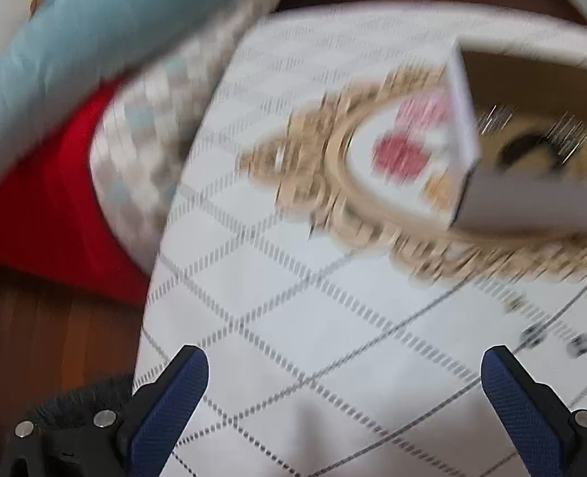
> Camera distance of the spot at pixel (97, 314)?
84.7 cm
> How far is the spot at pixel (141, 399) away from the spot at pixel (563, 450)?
10.7 cm
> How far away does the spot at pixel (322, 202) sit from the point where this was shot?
24.2 cm
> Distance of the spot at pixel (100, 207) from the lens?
32.1 cm
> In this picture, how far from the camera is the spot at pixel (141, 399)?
7.7 cm
